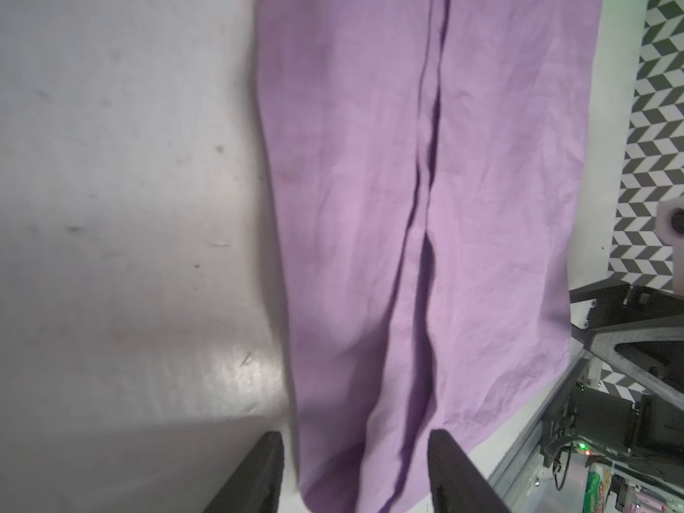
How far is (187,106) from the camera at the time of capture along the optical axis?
6.9cm

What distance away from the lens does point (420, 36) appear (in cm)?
9.9

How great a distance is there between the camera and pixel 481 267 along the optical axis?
0.499ft

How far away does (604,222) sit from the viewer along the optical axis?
20.03 inches

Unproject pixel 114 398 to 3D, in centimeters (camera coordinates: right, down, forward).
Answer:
(-5.5, 3.2, 6.6)

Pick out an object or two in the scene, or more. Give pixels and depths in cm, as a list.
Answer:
- long pants (417, 200): 11.3 cm

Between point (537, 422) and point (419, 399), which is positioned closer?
point (419, 399)

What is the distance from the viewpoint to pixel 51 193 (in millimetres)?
56

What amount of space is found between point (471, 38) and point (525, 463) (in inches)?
15.38

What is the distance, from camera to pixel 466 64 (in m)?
0.118

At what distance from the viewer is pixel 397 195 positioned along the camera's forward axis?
0.105 meters

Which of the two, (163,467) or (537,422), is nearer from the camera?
(163,467)

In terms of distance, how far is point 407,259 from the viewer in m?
0.112

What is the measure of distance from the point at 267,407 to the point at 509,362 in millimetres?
161

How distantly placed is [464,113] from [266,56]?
0.279ft

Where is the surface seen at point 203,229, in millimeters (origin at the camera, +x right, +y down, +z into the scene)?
(-37, -6, 75)

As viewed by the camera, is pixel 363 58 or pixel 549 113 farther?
pixel 549 113

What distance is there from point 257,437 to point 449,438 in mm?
61
